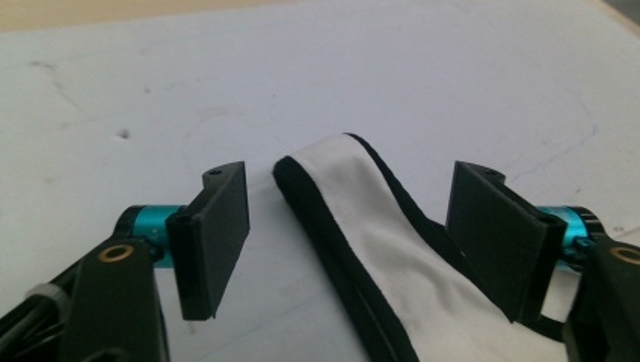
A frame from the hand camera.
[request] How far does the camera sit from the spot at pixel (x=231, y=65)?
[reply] 8.2 inches.
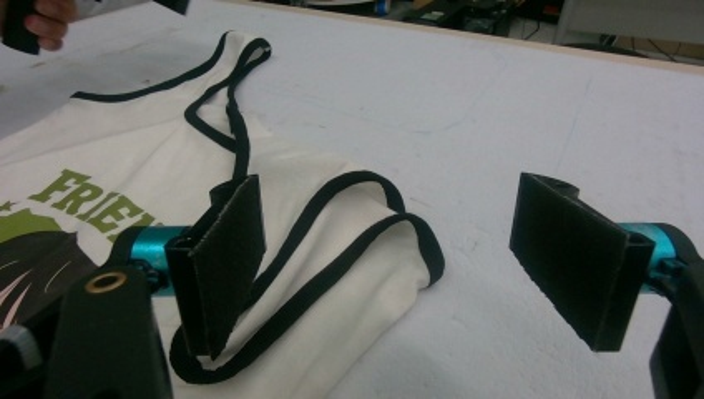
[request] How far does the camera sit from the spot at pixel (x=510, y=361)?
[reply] 5.4 inches.
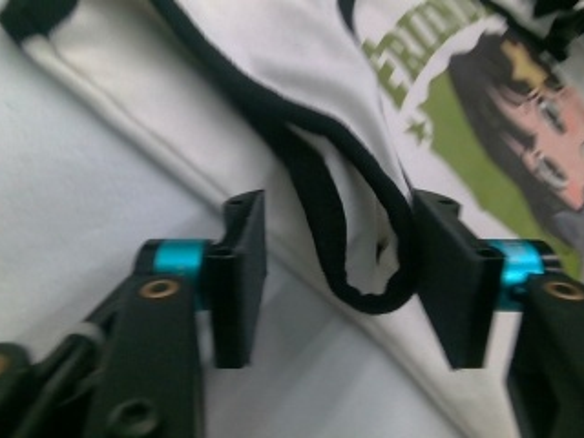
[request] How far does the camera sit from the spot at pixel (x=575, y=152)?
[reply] 8.9 inches.
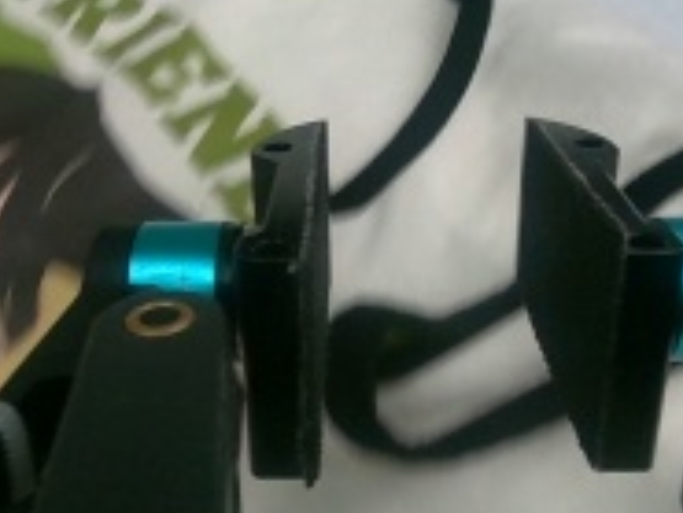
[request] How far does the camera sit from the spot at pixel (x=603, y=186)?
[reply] 3.5 inches.
